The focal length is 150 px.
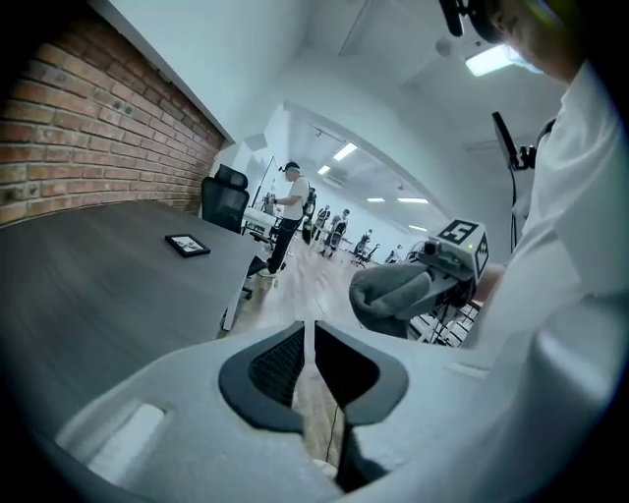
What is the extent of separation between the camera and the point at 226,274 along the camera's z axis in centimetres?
47.1

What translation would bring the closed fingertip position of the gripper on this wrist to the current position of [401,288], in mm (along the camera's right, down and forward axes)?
(100, -6, 51)

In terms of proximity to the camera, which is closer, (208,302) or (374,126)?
(208,302)

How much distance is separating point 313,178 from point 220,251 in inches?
182.64

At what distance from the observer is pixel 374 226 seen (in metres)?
4.609

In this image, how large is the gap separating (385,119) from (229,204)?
2189 millimetres

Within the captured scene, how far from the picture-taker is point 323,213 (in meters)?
4.464

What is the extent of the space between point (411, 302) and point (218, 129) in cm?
165.2

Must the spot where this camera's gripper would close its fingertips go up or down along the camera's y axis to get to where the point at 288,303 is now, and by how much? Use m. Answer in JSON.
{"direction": "down", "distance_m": 0.643}

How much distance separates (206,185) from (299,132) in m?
3.454

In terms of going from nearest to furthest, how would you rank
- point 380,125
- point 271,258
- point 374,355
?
point 374,355 < point 380,125 < point 271,258

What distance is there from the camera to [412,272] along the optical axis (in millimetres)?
170

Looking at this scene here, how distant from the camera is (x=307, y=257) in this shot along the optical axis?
12.788 ft

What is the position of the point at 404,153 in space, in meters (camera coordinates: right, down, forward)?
(1.244, -1.293, 1.616)

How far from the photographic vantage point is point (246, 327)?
1177 mm

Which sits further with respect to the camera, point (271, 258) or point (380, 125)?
point (271, 258)

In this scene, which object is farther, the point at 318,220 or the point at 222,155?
the point at 318,220

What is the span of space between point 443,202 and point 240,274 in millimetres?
2824

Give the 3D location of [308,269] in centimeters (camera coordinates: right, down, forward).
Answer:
(-9.5, 44.6, 315.8)

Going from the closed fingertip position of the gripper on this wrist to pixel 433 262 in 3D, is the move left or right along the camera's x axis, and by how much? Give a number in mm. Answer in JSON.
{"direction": "right", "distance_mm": 168}

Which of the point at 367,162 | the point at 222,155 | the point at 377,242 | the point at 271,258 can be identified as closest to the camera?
the point at 222,155

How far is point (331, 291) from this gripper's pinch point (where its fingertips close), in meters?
2.644

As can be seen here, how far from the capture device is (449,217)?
2.060m

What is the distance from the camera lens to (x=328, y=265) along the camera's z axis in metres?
4.033

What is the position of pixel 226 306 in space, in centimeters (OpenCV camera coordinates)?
(-22.9, 15.3, 34.9)

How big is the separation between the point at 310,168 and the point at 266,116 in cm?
358.8

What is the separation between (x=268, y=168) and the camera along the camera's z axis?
2.468 m
